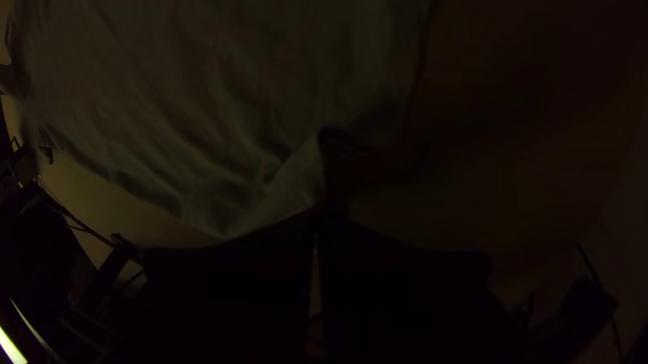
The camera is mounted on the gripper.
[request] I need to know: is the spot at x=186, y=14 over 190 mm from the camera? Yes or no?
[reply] no
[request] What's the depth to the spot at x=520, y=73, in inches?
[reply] 4.0 in
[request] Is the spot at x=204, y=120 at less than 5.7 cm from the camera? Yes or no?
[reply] no
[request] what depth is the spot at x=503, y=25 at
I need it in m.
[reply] 0.087 m
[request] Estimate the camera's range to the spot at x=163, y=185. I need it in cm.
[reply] 18.0 cm
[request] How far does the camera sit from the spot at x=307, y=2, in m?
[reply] 0.096 m
